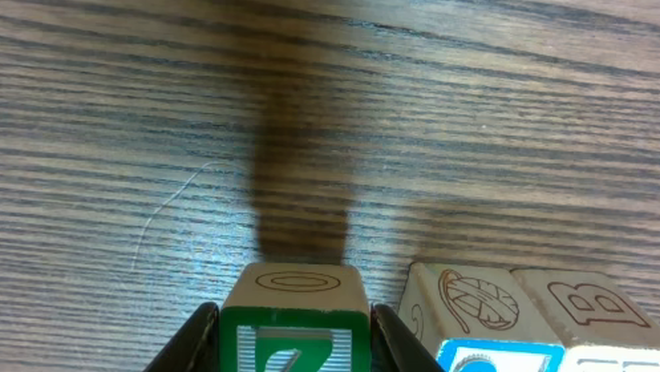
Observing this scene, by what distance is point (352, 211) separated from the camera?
0.393ft

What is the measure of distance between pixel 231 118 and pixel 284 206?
1.10 inches

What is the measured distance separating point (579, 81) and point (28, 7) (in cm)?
13.2

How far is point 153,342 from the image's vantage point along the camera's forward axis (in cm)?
13.5

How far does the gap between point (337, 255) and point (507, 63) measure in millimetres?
67

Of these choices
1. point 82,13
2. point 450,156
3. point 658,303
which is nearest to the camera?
point 82,13

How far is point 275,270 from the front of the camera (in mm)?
109

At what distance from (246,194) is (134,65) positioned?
43mm

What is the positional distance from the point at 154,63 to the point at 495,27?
0.081 m

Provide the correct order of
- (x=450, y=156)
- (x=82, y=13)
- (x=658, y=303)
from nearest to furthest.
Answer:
1. (x=82, y=13)
2. (x=450, y=156)
3. (x=658, y=303)

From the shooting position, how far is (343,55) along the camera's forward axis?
0.334 ft

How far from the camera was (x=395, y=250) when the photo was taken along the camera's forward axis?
126mm

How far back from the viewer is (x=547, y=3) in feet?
0.331

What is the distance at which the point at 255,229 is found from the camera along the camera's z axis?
120 mm

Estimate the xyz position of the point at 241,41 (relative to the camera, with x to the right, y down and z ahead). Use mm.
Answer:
(-21, -34, 99)

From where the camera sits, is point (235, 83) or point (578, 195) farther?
point (578, 195)

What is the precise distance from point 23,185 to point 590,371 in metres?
0.151

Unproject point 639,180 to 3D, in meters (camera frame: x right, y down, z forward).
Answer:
(0.083, -0.002, 0.122)

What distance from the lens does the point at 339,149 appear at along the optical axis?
11.2 centimetres

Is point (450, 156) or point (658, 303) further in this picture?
point (658, 303)

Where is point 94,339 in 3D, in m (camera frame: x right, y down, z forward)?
(-0.075, 0.049, 0.133)

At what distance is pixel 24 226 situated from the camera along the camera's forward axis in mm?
114
